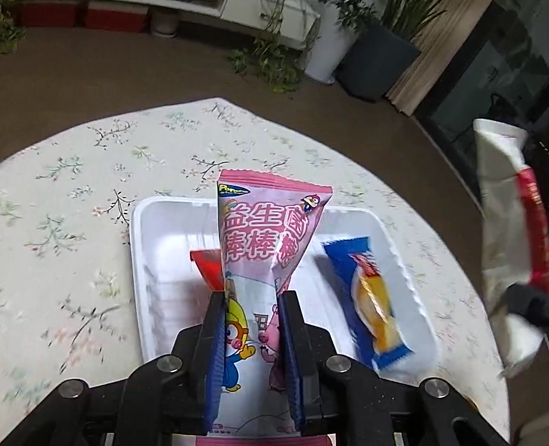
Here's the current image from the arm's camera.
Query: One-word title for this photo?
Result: Snacks
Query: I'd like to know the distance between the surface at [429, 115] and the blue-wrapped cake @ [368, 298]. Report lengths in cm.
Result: 272.4 cm.
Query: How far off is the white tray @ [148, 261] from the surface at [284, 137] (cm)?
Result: 30.5 cm.
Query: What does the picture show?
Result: A black gripper holds a pink packet over a white tray with other packets in it, on a table with a floral-patterned cover.
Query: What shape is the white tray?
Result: Rectangular with rounded corners
